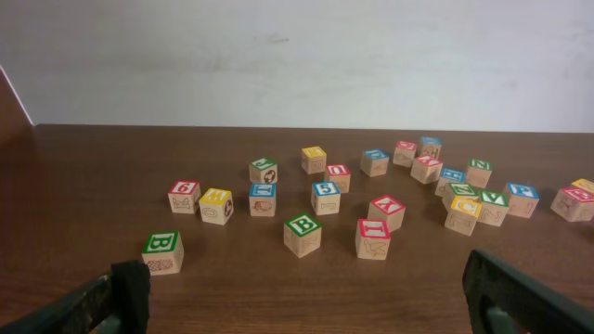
**How far does the hand need to go straight ahead to be even with the yellow-faced cube @ (217, 199) (mm)? Digits only.**
235

**Is the yellow-faced cube @ (217, 199) left or right of the gripper, and by how much (mm)? Digits only. Positive means right.**
-96

